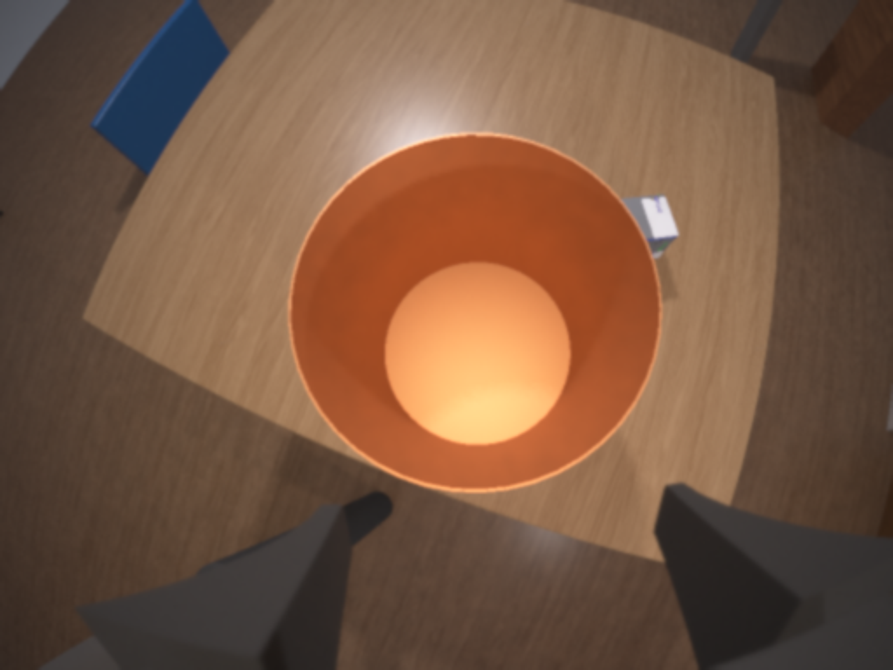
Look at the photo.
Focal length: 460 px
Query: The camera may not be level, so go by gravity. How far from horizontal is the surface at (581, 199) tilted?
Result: 84 deg
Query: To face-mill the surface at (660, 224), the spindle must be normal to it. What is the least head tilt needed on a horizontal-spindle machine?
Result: 90 deg
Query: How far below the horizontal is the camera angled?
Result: 76 deg
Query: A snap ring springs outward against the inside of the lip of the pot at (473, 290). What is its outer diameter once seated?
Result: 247 mm
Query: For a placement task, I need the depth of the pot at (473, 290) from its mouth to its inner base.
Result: 199 mm
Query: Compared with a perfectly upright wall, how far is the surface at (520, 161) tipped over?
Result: 6 deg
